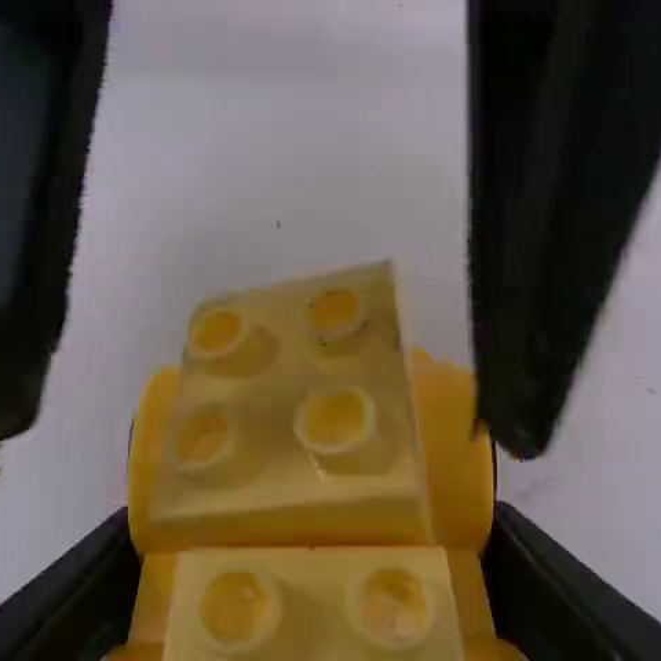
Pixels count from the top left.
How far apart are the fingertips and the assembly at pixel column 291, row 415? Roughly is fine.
Around 3cm, I'd say.
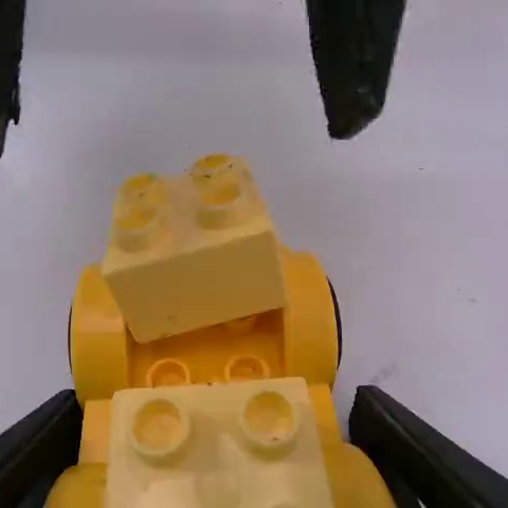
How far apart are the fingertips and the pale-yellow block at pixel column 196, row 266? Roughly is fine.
Around 4cm, I'd say.
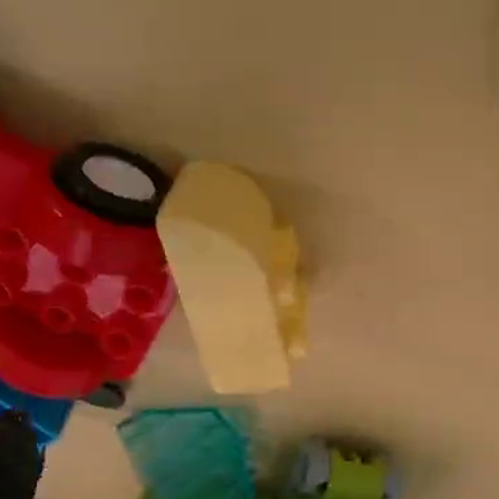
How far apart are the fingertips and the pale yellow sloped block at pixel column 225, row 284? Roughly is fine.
Around 3cm, I'd say.
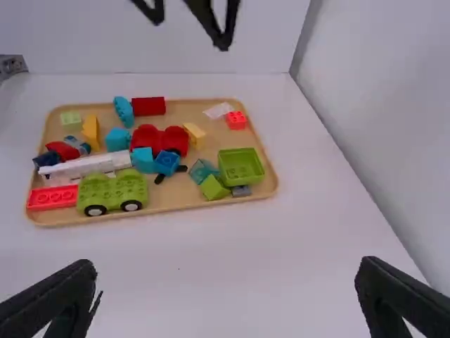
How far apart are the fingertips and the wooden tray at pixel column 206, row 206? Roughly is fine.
Around 34cm, I'd say.
